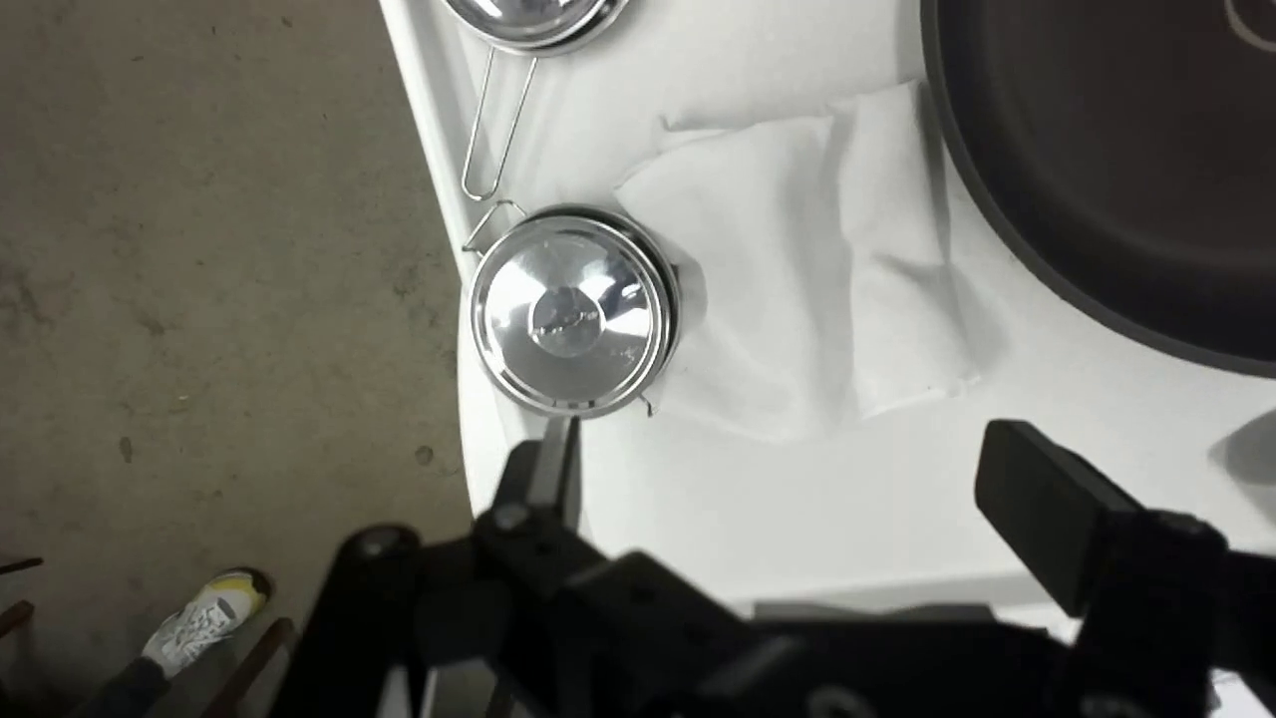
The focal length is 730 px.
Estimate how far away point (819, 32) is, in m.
0.34
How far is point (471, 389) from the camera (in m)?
0.43
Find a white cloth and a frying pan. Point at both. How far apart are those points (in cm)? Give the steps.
White cloth: at (786, 207), depth ~ 35.3 cm
Frying pan: at (1105, 98), depth ~ 32.0 cm
Offset in the image plane ~ 13.9 cm
Depth offset = 35.3 - 32.0 = 3.3 cm
Distance = sqrt(offset in the image plane**2 + depth offset**2) = sqrt(13.9**2 + 3.3**2) = 14.3 cm
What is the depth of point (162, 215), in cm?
129.8
